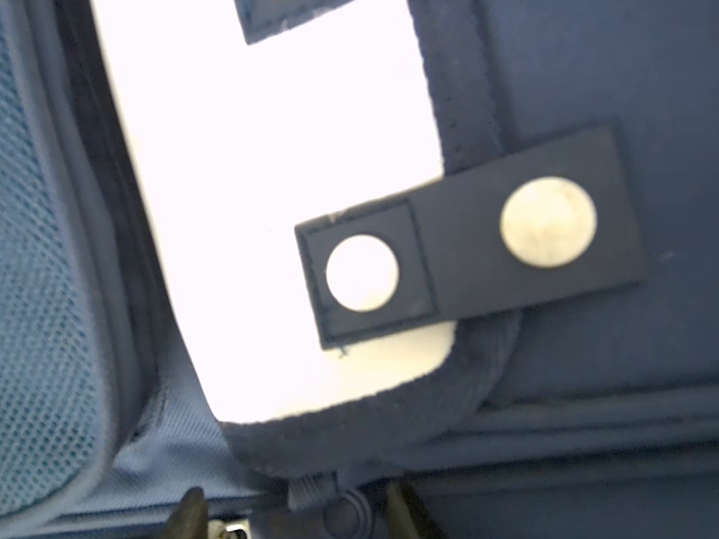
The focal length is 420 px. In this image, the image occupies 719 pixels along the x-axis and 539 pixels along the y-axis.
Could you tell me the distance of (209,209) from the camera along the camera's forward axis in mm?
85

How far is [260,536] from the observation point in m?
0.09

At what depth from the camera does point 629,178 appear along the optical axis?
0.08m

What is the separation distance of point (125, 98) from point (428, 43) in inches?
2.45

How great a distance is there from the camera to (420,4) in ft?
0.26

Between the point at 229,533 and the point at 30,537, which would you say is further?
the point at 30,537

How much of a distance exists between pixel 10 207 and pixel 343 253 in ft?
0.23

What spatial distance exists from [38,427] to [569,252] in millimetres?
112

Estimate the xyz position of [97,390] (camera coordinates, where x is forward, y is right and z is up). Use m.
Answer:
(0.083, -0.056, -0.024)

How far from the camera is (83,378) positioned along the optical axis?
0.08m

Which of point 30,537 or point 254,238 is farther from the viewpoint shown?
point 30,537

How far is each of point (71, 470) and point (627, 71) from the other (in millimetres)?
132

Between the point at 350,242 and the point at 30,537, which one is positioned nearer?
the point at 350,242

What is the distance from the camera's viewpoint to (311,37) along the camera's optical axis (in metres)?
0.08

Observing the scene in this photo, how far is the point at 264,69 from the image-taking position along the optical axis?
0.08m

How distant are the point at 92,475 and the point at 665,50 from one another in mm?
134

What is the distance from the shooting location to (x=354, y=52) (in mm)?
79

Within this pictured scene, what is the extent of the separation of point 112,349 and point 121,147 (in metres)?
0.04

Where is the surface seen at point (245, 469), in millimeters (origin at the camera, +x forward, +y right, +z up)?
(98, -28, -45)

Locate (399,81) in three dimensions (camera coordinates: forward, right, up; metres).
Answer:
(0.078, 0.007, 0.032)

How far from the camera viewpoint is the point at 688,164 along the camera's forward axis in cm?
7.8
